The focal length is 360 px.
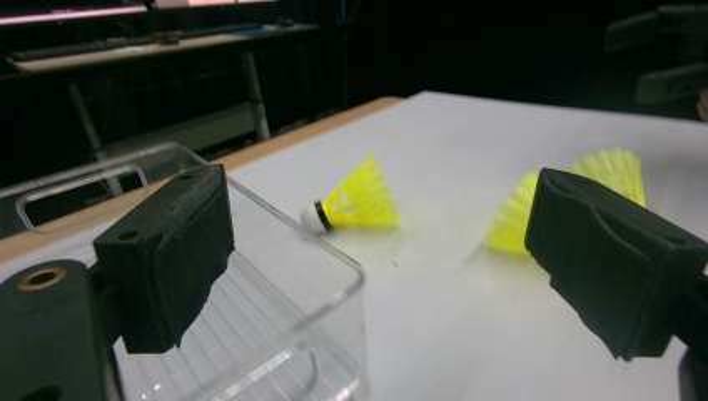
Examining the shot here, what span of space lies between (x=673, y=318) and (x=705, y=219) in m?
0.343

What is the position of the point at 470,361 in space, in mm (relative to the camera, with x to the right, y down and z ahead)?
(66, 91, 204)

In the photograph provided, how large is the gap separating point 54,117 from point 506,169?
1546 mm

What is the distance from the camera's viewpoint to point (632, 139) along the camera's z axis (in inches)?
18.08

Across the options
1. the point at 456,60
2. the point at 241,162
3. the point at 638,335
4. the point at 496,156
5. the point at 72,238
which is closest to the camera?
the point at 638,335

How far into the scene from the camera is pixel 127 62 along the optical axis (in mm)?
986

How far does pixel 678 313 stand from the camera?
0.064 metres

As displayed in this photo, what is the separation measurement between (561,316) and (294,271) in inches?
6.68

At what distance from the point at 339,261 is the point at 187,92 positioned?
185.7 cm

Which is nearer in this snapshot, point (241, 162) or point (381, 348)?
point (381, 348)

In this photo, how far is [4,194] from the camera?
0.851 ft

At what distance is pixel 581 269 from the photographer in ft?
0.262

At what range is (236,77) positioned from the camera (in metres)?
1.841

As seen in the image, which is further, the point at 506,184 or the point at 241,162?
the point at 241,162

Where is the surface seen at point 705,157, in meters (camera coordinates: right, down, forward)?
(0.395, -0.048, 0.405)

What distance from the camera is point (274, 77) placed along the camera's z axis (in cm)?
191.1

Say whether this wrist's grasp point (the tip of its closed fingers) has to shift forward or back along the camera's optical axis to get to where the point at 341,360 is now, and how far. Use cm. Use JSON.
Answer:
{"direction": "forward", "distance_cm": 5.6}

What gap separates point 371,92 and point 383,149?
1005 millimetres

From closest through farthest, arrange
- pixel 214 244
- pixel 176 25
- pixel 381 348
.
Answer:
pixel 214 244 < pixel 381 348 < pixel 176 25

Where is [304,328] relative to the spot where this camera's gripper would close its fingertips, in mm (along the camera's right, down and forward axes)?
(-28, 46, 25)

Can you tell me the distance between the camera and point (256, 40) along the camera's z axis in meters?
1.162

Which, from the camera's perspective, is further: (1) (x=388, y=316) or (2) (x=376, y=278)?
(2) (x=376, y=278)

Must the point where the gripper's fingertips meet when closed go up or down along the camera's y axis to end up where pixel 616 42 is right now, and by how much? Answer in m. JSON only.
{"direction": "up", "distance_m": 0.154}

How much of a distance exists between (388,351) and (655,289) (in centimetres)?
17.1

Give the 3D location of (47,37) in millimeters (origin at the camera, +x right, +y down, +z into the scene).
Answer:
(-1055, -562, 1239)

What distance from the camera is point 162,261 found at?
0.069 m

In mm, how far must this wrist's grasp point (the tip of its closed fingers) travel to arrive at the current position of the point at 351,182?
202
